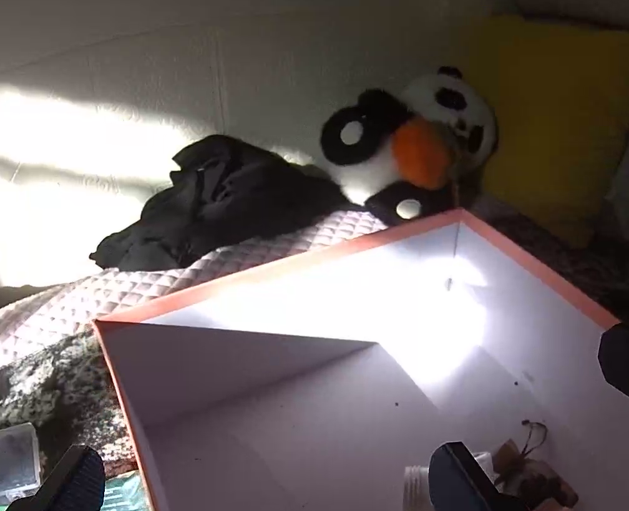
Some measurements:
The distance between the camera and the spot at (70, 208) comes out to 61 centimetres.
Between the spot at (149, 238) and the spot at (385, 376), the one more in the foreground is the spot at (385, 376).
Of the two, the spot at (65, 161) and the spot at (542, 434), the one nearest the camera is the spot at (542, 434).
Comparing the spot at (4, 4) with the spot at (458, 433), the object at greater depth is the spot at (4, 4).
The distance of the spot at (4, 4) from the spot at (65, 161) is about 28 centimetres.
